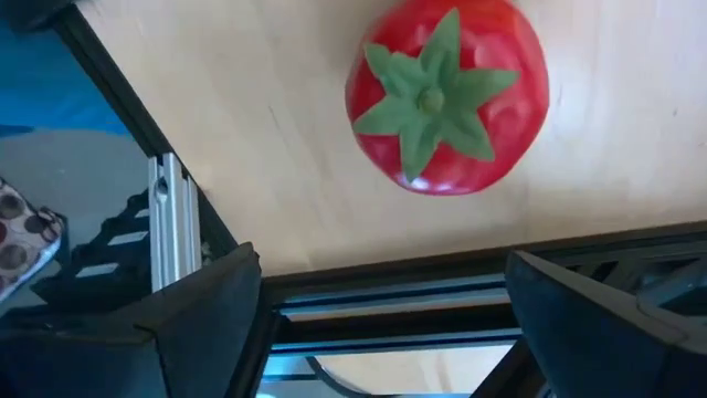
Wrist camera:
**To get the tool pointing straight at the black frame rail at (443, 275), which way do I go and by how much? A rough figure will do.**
0.04 m right and 0.06 m down, then it's aligned.

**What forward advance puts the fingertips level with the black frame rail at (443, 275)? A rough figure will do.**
Still 0.09 m.

